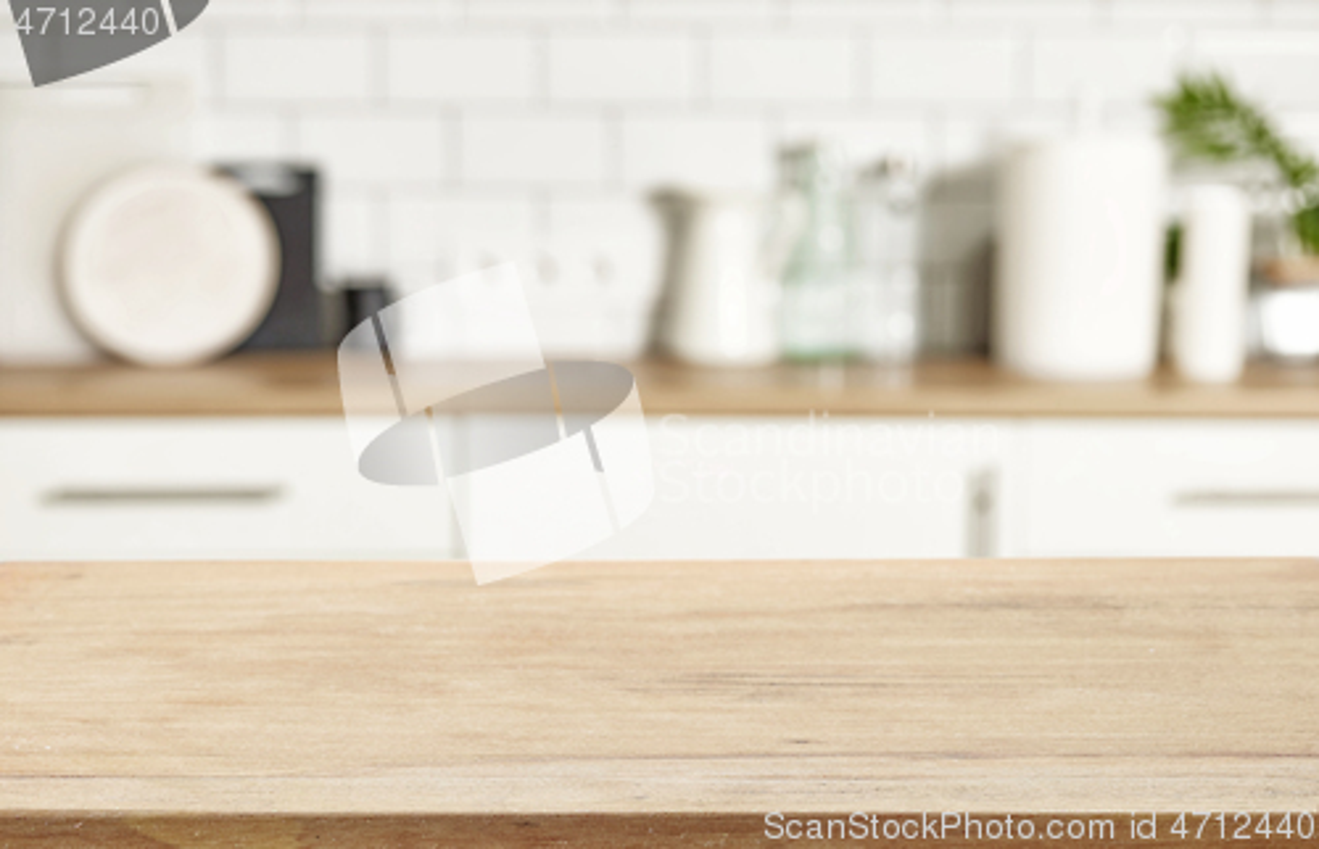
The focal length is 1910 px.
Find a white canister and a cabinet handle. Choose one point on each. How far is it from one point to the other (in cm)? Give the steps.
White canister: pixel (1080, 259), depth ≈ 185.9 cm
Cabinet handle: pixel (159, 494), depth ≈ 173.3 cm
Gap in the image plane ≈ 89.0 cm
Depth gap = 185.9 − 173.3 = 12.6 cm
Total distance = √(gap in the image plane² + depth gap²) = √(89.0² + 12.6²) = 89.9 cm
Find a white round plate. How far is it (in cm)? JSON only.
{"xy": [170, 264], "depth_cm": 196.2}
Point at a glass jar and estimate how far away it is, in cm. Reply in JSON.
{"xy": [816, 257], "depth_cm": 198.8}
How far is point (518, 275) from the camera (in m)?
2.08
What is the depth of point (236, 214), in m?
1.97
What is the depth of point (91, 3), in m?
2.07
